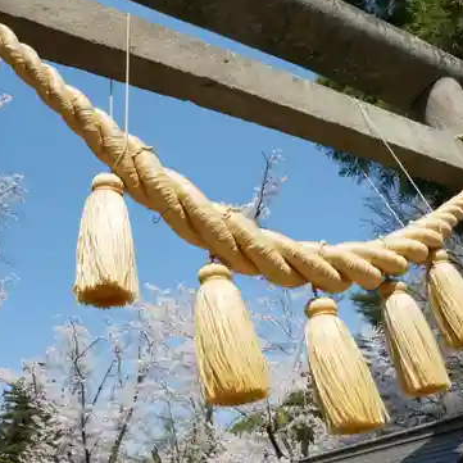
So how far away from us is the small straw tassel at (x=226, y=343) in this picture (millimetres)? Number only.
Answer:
3149
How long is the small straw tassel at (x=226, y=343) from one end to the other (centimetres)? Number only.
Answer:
52.1
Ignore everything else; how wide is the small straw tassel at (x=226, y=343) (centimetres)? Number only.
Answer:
22.3
